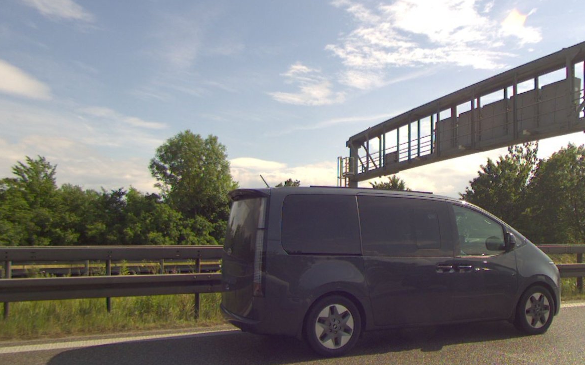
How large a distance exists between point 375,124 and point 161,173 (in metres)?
14.7

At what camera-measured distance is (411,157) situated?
1023 inches

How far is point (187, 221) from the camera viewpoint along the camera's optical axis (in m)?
32.8

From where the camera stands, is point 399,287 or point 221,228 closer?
point 221,228

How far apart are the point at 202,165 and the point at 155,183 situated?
348 cm

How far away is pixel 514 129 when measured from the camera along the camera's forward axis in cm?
1933

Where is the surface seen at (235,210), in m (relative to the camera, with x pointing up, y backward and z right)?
(-0.30, -5.49, -0.62)

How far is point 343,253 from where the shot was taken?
5793 millimetres

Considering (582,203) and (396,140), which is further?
(582,203)

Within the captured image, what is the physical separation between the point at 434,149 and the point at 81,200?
2203 centimetres

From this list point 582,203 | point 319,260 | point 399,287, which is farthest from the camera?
point 582,203

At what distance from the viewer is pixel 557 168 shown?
43.2 m

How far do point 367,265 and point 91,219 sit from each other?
94.9 ft

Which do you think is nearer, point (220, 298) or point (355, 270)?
point (220, 298)

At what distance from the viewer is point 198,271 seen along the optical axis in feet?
19.3

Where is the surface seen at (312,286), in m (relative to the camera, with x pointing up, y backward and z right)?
(-1.13, -5.50, 0.23)

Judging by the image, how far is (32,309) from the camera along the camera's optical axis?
7545 millimetres

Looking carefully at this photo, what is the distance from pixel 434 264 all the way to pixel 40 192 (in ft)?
137

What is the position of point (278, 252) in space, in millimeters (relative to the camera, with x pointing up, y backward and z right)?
(-762, -5558, -149)

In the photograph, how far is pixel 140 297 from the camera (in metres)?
8.58

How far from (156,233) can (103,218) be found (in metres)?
3.45

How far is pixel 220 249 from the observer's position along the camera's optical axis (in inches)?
213

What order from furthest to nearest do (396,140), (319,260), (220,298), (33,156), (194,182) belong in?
(33,156), (194,182), (396,140), (319,260), (220,298)
